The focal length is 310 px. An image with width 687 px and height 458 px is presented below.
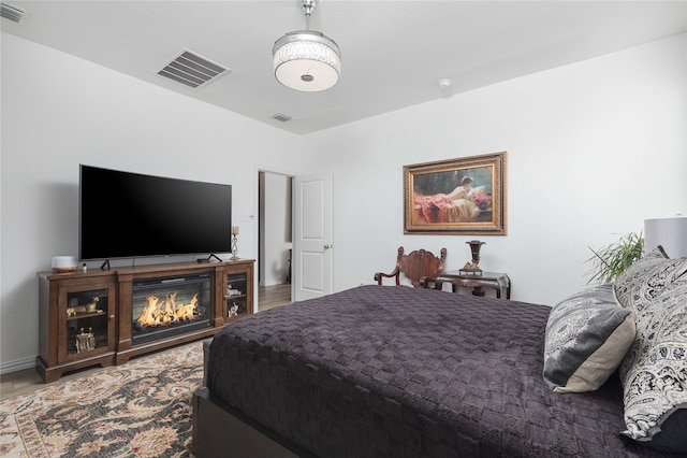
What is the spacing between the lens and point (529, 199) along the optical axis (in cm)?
328

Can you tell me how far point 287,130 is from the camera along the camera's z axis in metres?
5.02

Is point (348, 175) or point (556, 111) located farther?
point (348, 175)

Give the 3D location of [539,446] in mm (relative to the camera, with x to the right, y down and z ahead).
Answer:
(451, 500, 718)

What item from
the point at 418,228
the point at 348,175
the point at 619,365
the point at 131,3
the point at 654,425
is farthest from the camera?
the point at 348,175

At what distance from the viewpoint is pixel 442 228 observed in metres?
3.82

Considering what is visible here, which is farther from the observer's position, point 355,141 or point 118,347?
point 355,141

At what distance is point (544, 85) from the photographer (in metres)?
3.19

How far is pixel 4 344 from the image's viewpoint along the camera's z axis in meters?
2.61

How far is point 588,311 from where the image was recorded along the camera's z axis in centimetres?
98

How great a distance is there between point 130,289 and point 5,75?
2040 millimetres

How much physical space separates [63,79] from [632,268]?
4.45m

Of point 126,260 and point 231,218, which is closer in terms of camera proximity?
point 126,260

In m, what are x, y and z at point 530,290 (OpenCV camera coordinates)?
(1.95, 0.64, 3.25)

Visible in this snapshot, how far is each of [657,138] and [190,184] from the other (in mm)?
4523

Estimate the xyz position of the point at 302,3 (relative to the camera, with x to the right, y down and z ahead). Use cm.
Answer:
(-29, -160, 222)

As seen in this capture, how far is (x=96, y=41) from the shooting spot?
2.71m

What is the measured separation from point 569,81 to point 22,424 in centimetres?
507

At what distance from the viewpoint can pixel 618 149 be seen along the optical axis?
284 centimetres

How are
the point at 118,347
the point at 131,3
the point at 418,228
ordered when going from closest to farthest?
the point at 131,3
the point at 118,347
the point at 418,228

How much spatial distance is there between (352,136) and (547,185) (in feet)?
8.64

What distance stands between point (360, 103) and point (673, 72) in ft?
9.56

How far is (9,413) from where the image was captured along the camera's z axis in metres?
2.01
